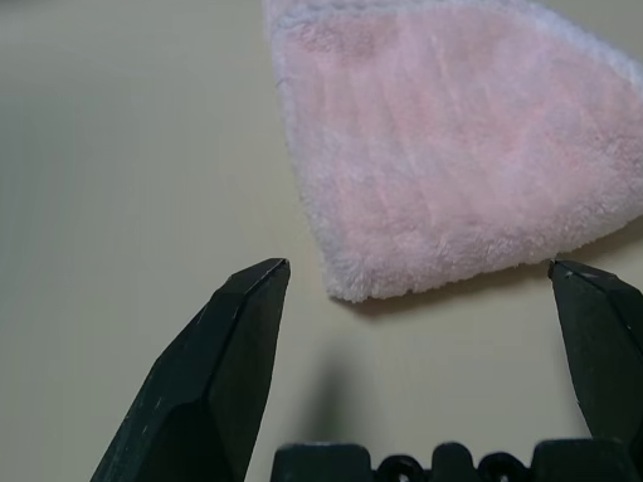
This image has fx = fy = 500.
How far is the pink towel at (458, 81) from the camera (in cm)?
19.8
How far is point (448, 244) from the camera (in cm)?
16.6
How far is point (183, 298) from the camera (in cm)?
16.8
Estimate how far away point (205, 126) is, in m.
0.228
